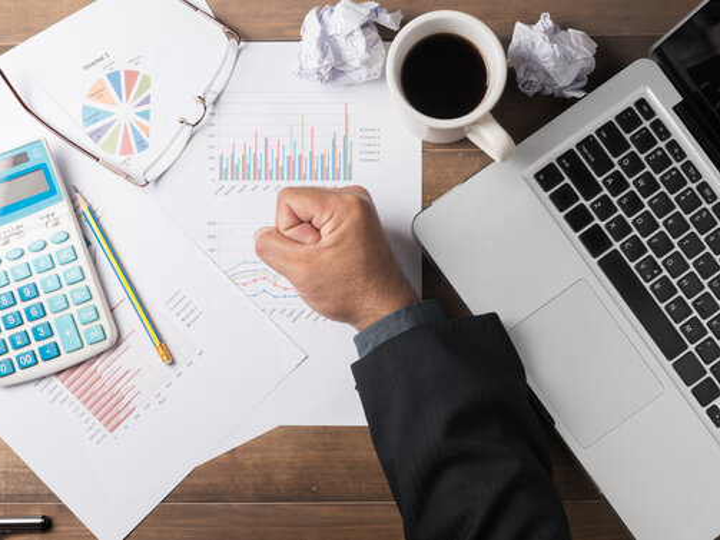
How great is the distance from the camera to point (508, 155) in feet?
1.90

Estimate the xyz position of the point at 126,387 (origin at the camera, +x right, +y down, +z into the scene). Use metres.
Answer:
(-0.24, 0.12, 0.65)

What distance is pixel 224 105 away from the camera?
67 centimetres

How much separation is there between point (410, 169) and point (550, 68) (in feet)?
0.54

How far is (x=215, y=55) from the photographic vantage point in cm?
67

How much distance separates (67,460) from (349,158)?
42 centimetres

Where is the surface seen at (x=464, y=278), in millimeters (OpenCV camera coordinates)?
(98, 8, 603)

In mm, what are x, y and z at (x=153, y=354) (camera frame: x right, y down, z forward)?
(-213, 87, 651)

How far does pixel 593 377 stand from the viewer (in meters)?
0.60

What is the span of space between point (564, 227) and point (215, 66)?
1.28 ft

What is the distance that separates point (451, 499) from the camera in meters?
0.54

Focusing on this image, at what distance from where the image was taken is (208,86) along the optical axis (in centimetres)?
66

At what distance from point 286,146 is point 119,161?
0.59 ft

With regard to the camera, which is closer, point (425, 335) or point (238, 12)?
point (425, 335)

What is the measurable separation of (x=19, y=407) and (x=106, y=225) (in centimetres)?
21

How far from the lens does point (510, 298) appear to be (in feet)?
1.98

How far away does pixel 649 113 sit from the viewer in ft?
2.00

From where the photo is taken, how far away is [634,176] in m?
0.60

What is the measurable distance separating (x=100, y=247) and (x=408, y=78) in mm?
356
